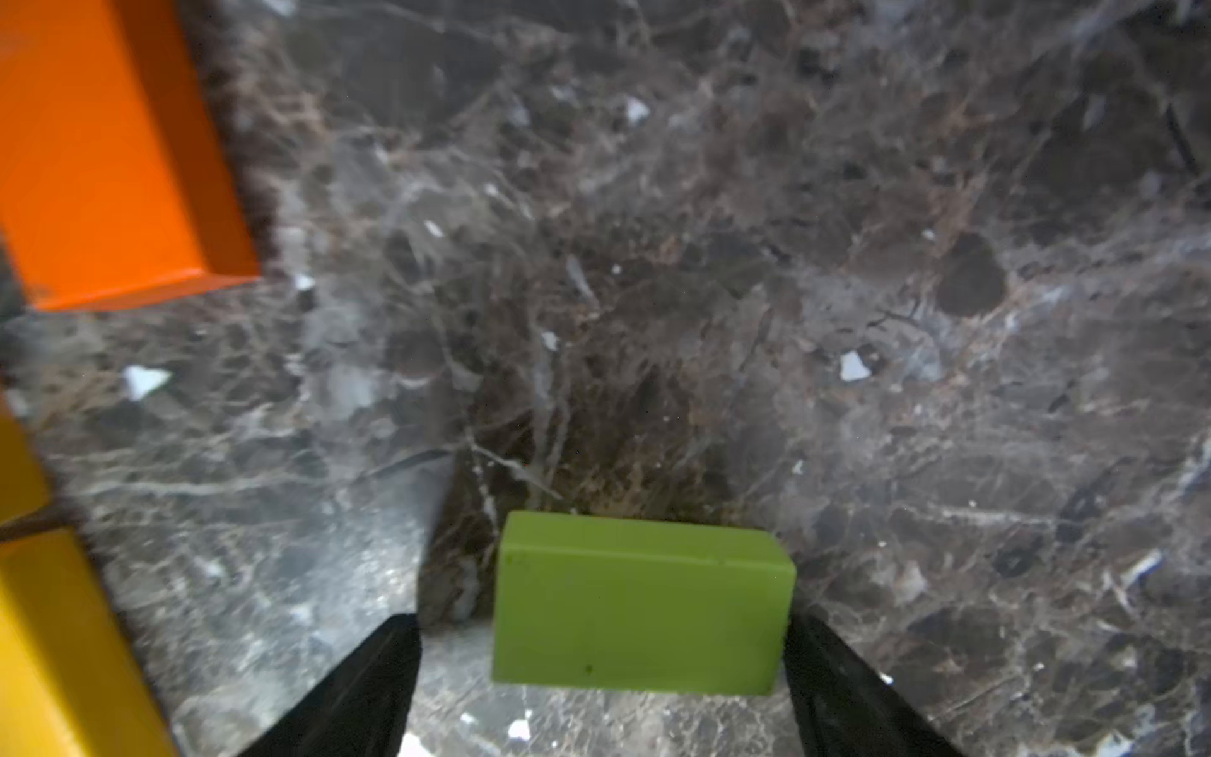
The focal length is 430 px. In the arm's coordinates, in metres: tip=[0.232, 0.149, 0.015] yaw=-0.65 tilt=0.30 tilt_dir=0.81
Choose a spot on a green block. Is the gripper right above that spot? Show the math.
Green block: at (638, 603)
Spot straight below the gripper: (602, 631)
Gap right in the picture ≈ 0.006 m
Gap up in the picture ≈ 0.015 m
Picture right, in the arm's axes = (cos(yaw), sin(yaw)) = (cos(-0.65), sin(-0.65)) = (0.796, -0.605)
Picture up, in the arm's axes = (-sin(yaw), cos(yaw)) = (0.605, 0.796)
Move = gap right × picture right + gap up × picture up = 0.006 × (0.796, -0.605) + 0.015 × (0.605, 0.796) = (0.014, 0.008) m
Goal = tip + move = (0.232, 0.149) + (0.014, 0.008) = (0.246, 0.157) m
Distance to move = √(0.014² + 0.008²) = 0.016 m
Lined up (within 0.02 m)? 0.016 < 0.02, so yes
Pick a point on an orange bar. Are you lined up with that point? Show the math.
Orange bar: at (111, 164)
Spot straight below the gripper: (602, 631)
Gap right in the picture ≈ -0.080 m
Gap up in the picture ≈ 0.086 m
Picture right, in the arm's axes = (cos(yaw), sin(yaw)) = (cos(-0.65), sin(-0.65)) = (0.796, -0.605)
Picture up, in the arm's axes = (-sin(yaw), cos(yaw)) = (0.605, 0.796)
Move = gap right × picture right + gap up × picture up = -0.080 × (0.796, -0.605) + 0.086 × (0.605, 0.796) = (-0.012, 0.117) m
Goal = tip + move = (0.232, 0.149) + (-0.012, 0.117) = (0.220, 0.266) m
Distance to move = √((-0.012)² + 0.117²) = 0.118 m
Lined up (within 0.02 m)? 0.118 ≥ 0.02, so no
